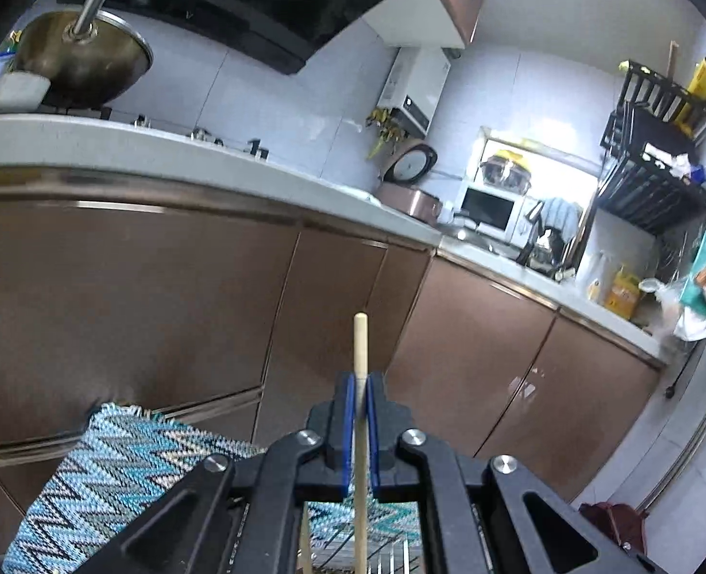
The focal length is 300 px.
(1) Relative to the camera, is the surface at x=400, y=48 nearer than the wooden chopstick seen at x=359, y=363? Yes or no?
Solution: no
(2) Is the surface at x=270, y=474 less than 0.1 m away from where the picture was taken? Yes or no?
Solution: yes
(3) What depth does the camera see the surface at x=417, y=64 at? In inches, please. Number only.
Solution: 43.1
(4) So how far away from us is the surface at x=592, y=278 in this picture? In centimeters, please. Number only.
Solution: 102.8
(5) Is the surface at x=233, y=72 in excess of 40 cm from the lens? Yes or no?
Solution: yes
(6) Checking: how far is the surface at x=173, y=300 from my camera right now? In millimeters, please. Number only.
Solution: 326
